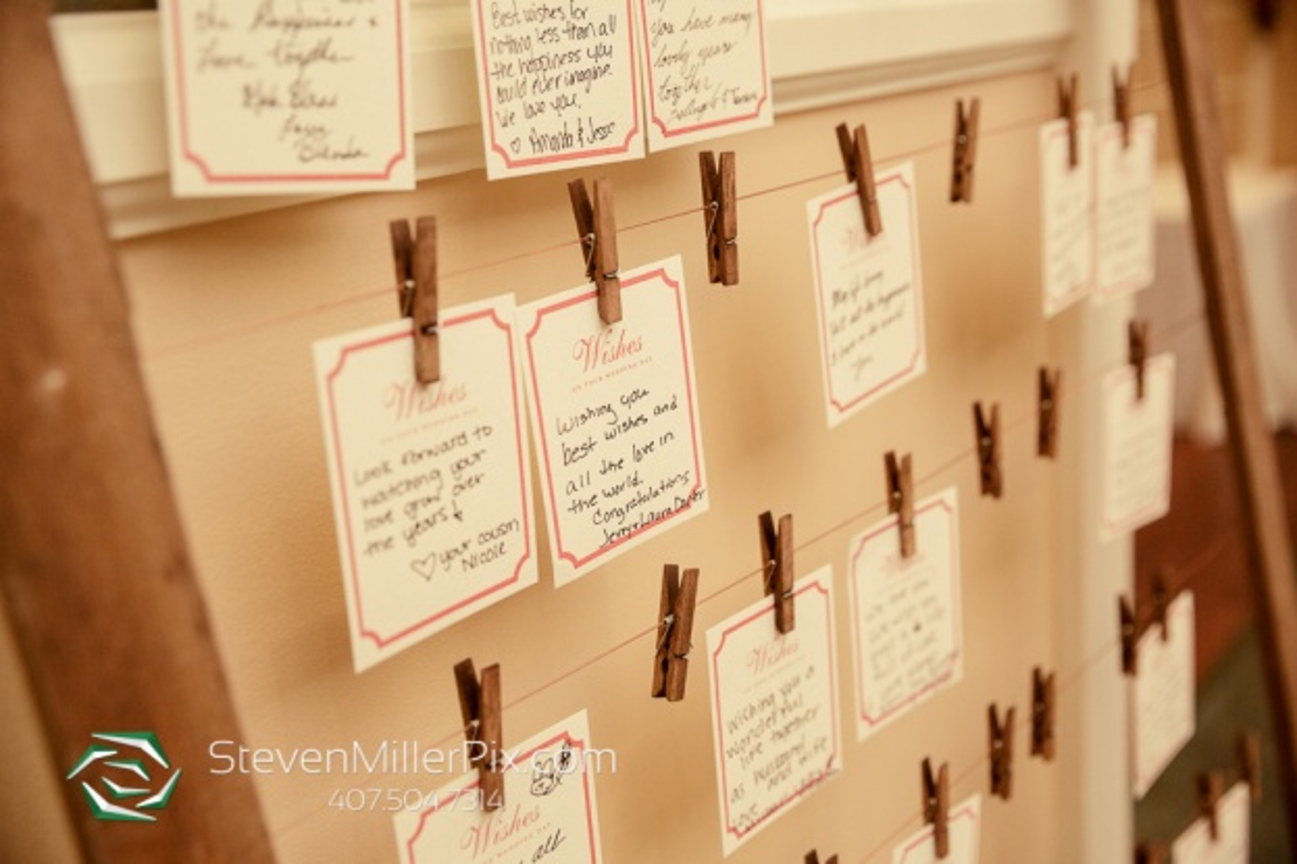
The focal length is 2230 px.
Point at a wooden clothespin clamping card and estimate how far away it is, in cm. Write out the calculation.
Location: (419, 290)
Endpoints: (407, 221), (429, 382)
Span in pixels = sqrt((429 - 407)^2 + (382 - 221)^2) = 162 px
Real span: about 6.7 cm
Depth = focal length * real span / span in pixels = 2230 * 6.7 / 162 = 92.2 cm
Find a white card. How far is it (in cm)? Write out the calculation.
Location: (427, 475)
Endpoints: (415, 642), (448, 309)
Span in pixels = sqrt((448 - 415)^2 + (642 - 309)^2) = 335 px
Real span: about 14.2 cm
Depth = focal length * real span / span in pixels = 2230 * 14.2 / 335 = 94.5 cm
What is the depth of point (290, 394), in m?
0.95
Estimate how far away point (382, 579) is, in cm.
93.2
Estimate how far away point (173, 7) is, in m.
0.85
